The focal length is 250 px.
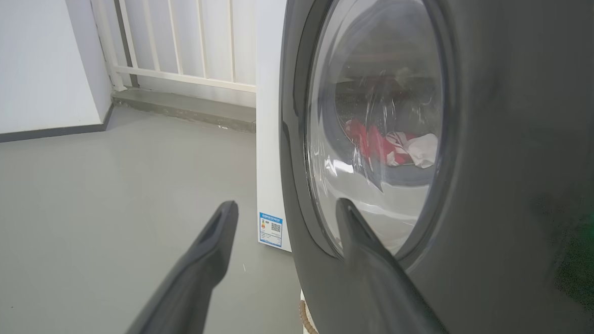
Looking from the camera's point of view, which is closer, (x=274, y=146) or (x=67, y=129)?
(x=274, y=146)

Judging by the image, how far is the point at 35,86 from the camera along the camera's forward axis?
1.22m

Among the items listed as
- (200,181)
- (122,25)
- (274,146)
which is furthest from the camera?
(122,25)

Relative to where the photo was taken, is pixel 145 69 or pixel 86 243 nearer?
pixel 86 243

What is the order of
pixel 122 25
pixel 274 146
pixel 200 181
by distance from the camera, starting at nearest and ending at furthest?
pixel 274 146, pixel 200 181, pixel 122 25

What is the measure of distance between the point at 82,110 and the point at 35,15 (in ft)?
1.56

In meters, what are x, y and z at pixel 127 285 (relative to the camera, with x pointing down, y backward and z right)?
(0.304, -0.593, -0.434)

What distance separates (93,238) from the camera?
0.72 meters

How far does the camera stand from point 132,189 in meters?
0.96

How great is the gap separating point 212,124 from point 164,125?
32.3cm

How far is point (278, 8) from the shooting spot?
1.382 ft

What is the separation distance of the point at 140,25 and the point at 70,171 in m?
0.95

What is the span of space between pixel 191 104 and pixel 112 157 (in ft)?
1.84

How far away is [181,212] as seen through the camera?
861 mm

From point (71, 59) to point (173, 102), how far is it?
52.9 centimetres

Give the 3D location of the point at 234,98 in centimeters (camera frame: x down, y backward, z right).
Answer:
(-41.9, -152.8, -38.3)

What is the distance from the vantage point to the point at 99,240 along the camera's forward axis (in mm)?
716

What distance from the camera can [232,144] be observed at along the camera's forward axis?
1.38 metres

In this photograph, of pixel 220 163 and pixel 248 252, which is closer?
pixel 248 252

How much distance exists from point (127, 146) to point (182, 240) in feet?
2.77

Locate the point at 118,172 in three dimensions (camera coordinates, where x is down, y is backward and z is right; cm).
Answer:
(2.4, -106.5, -79.2)

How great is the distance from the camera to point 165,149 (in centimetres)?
128.7

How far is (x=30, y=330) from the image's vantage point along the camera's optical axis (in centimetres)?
47.1
